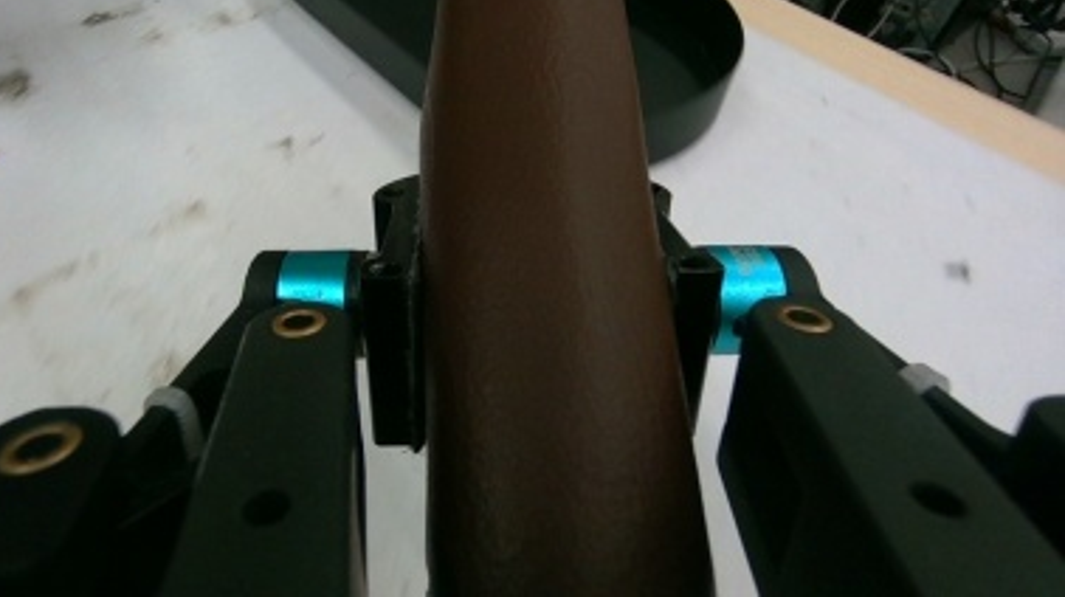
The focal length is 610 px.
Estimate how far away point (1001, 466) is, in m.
0.064
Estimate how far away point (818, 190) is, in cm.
25.7
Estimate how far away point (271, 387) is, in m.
0.065
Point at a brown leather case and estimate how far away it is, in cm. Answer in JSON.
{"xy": [564, 488], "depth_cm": 6.9}
